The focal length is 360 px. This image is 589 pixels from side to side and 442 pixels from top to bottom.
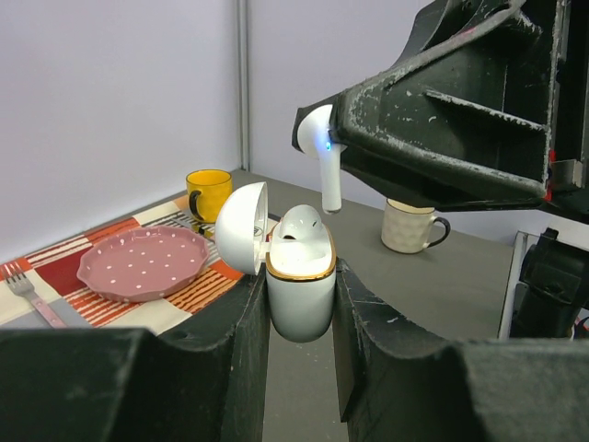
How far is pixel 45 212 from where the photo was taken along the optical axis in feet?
2.110

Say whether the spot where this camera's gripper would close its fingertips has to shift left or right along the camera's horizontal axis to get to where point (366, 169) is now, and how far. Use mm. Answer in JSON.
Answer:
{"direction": "right", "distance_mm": 23}

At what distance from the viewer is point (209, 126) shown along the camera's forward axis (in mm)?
923

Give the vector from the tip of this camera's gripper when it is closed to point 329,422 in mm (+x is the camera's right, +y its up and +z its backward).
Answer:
(30, -188, -220)

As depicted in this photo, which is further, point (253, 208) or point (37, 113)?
point (37, 113)

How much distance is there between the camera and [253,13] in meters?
0.881

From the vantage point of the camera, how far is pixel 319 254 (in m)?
0.113

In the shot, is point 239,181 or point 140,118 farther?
point 239,181

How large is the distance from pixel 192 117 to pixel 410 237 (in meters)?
0.584

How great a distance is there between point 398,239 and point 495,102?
1.752ft

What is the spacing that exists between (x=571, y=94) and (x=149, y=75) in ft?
2.550

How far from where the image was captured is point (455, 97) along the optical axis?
0.402 ft

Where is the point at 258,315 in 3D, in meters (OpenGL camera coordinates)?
(-0.011, -0.025, -0.097)

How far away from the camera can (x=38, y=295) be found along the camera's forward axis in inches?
20.18

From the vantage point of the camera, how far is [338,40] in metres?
0.795

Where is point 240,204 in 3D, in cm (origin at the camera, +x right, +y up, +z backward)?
(-1.8, 0.5, -11.2)

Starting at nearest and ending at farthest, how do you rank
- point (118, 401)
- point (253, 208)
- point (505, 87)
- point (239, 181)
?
point (118, 401) → point (253, 208) → point (505, 87) → point (239, 181)

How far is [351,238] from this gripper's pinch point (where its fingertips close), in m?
0.560

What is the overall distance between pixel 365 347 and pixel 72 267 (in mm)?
633

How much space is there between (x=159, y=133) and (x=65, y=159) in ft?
0.688

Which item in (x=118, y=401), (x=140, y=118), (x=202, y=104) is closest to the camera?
(x=118, y=401)

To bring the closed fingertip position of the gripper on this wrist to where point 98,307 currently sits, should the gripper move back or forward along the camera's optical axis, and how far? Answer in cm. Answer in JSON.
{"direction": "forward", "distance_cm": 34.9}

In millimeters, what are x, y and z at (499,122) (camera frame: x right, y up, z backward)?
(68, 34, -122)

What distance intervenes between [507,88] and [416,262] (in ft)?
1.736

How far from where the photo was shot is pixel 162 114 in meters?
0.794

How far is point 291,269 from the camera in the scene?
0.108 m

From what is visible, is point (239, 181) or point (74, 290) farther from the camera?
point (239, 181)
